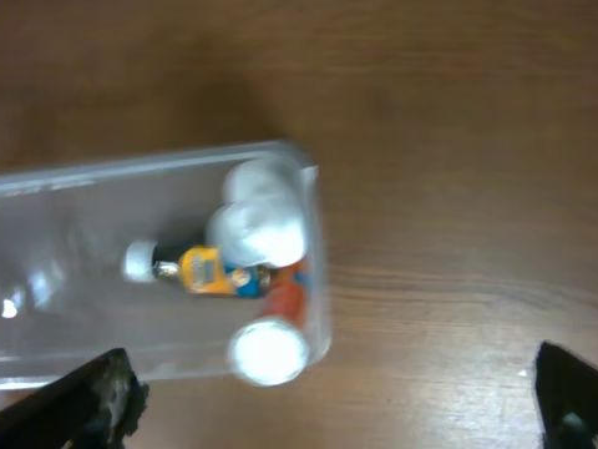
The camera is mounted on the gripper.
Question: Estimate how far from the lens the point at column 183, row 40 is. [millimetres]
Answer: about 303 mm

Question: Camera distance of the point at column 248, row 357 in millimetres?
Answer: about 199 mm

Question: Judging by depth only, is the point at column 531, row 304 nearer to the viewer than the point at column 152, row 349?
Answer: yes

